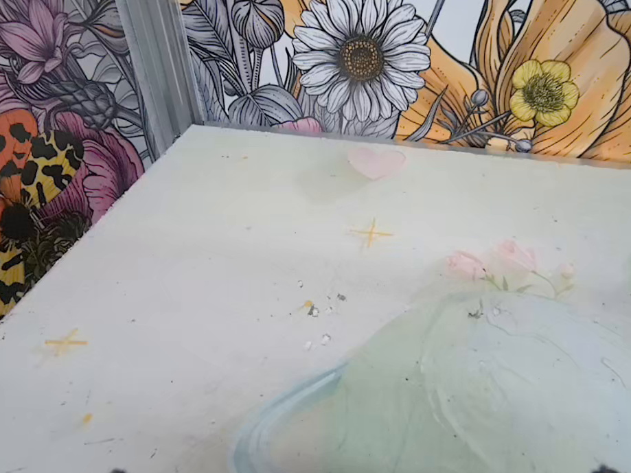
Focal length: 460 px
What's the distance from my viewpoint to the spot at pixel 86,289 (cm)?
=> About 30.7 cm from the camera.
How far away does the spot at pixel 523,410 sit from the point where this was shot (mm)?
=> Its depth is about 220 mm.
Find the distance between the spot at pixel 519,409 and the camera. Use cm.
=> 22.1 cm.
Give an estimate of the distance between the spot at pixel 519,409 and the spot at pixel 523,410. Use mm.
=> Around 2 mm.
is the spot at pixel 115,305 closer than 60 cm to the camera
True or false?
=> true
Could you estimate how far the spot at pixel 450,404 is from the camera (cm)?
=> It's about 22.8 cm away.
